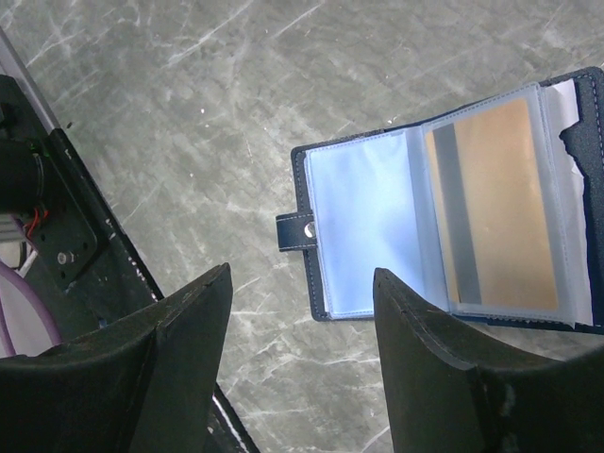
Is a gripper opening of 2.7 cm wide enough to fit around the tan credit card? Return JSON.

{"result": false}

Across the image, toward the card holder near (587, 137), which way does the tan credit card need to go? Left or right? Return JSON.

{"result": "right"}

